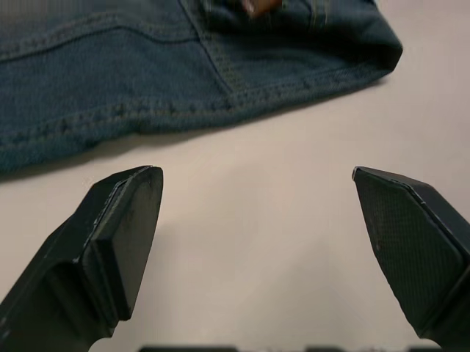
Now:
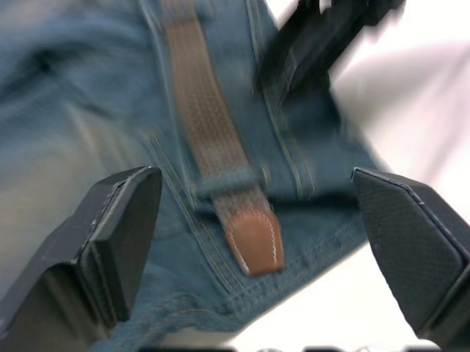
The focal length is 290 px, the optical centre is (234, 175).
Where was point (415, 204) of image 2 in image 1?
on the gripper
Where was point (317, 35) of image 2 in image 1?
out of view
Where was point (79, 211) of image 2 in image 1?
on the gripper
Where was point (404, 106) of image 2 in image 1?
[413, 41]
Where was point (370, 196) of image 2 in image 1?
on the gripper
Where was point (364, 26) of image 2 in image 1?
out of view
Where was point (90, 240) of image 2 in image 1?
on the gripper
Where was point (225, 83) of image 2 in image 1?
out of view
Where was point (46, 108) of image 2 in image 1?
out of view
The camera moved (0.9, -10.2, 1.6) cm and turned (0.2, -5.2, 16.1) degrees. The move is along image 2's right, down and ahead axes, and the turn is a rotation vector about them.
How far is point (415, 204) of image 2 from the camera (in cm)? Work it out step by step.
Match in image 1: it moves with the camera, so can't triangulate
Depth ≈ 7.0 cm
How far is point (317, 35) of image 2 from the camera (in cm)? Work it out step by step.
Match in image 1: out of view, so can't triangulate
Depth ≈ 15.6 cm
